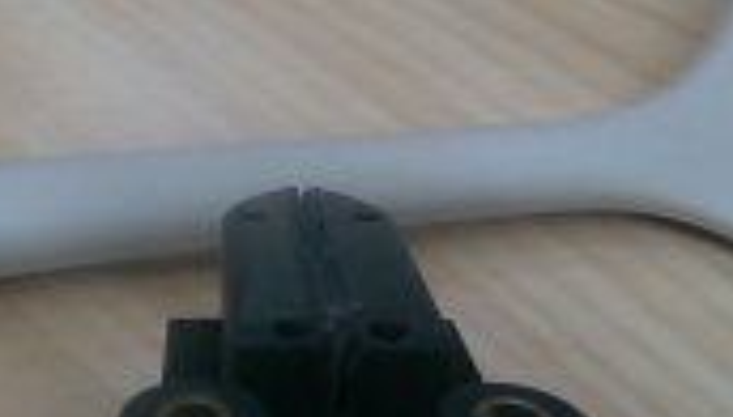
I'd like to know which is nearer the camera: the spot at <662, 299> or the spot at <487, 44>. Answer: spot at <662, 299>
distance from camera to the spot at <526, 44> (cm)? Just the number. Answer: 17.1
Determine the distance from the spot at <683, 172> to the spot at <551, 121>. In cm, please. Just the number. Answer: 2.1
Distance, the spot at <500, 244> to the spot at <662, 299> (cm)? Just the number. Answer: 2.4
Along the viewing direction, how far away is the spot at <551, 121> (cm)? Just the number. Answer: 15.2
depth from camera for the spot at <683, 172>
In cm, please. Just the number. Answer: 15.1
